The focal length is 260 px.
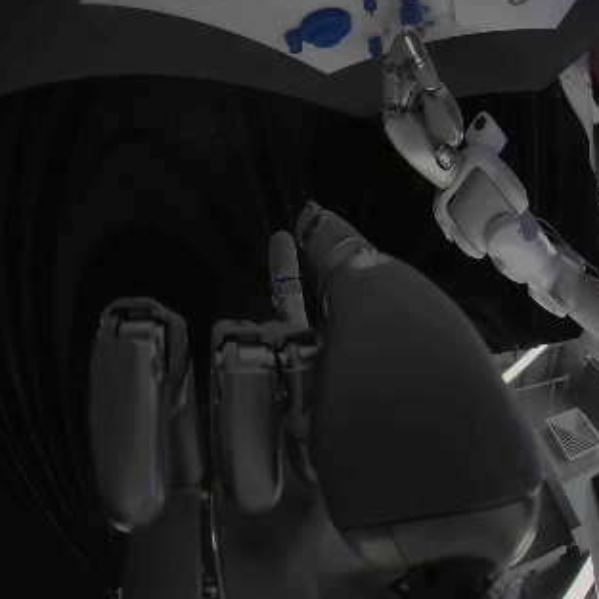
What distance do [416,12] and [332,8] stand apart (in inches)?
3.65

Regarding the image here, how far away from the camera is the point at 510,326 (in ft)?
3.541

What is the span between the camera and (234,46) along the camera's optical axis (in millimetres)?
262

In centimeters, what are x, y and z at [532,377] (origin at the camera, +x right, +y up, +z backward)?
(263.7, -75.5, -209.2)

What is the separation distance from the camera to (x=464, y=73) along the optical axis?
0.405 m

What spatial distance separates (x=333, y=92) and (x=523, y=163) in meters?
1.189

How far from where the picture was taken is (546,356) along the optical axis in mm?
1992

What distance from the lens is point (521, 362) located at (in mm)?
1449

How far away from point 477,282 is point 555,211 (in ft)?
2.284

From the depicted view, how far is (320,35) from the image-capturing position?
0.784 ft

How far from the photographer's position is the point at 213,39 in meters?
0.232

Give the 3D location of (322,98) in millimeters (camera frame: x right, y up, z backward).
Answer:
(44, 386, -543)

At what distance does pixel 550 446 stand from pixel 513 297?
199.1 cm

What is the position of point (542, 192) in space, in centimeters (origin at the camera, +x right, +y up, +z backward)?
(132.4, 48.6, -95.2)

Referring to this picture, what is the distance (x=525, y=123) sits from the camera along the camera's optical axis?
87.3 centimetres

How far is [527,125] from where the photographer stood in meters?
0.873
